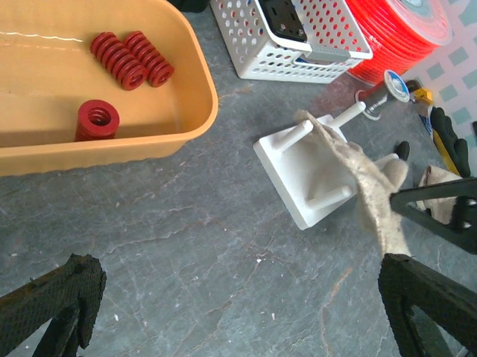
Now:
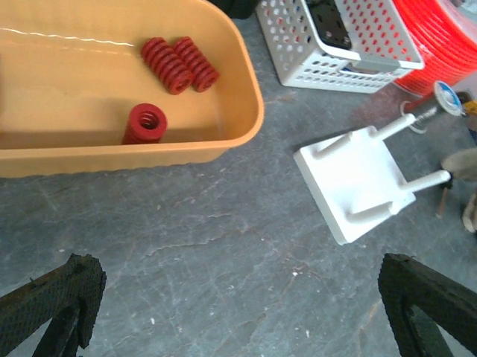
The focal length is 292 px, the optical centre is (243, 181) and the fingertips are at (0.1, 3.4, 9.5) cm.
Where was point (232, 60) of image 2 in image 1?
[185, 54]
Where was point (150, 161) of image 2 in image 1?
[105, 158]
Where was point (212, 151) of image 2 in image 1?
[169, 145]
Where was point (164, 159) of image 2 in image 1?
[120, 155]
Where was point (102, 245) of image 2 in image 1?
[59, 246]
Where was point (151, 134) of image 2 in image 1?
[103, 130]
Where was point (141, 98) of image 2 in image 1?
[92, 95]
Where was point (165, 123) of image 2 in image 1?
[118, 118]
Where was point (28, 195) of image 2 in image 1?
out of view
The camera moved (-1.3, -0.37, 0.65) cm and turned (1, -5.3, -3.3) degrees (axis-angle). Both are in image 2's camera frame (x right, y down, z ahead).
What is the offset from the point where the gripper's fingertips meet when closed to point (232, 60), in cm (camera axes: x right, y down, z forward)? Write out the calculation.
Match in image 1: (185, 54)
Lens distortion: small
With the camera's turn undone = (185, 54) rotated by (-1, 5.3, 3.3) degrees = (220, 59)
Parallax in x = 220 - 232 = -12 px
Pixels from centre = 220 - 243 = -23 px
Depth = (focal length × move right - pixels from centre × move ahead) / parallax = (292 × (-1.3) - (-23) × 0.65) / (-12) = (-379.6 - (-14.95)) / (-12) = -364.65 / (-12) = 30.4 cm
Right of the camera = (x - centre x) × depth / focal length = (232 - 243) × 30.4 / 292 = -1.1 cm
Down from the camera = (y - centre y) × depth / focal length = (60 - 181) × 30.4 / 292 = -12.6 cm
Offset = (right, down, depth) - fingertips = (-1.1, -12.6, 30.4) - (0.1, 3.4, 9.5) = (-1.2, -16.0, 20.9) cm
Is that point where the fingertips would close? no
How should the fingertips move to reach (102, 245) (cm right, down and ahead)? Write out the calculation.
Match in image 1: (59, 246)
Lens distortion: small, but there's too little parallax to triangulate reliably
Depth by eye ≈ 22.8 cm
Right of the camera = (x - centre x) × depth / focal length = (102 - 243) × 22.8 / 292 = -11.0 cm
Down from the camera = (y - centre y) × depth / focal length = (245 - 181) × 22.8 / 292 = 5.0 cm
Offset = (right, down, depth) - fingertips = (-11.0, 5.0, 22.8) - (0.1, 3.4, 9.5) = (-11.1, 1.6, 13.3) cm
Is that point where the fingertips would close? no
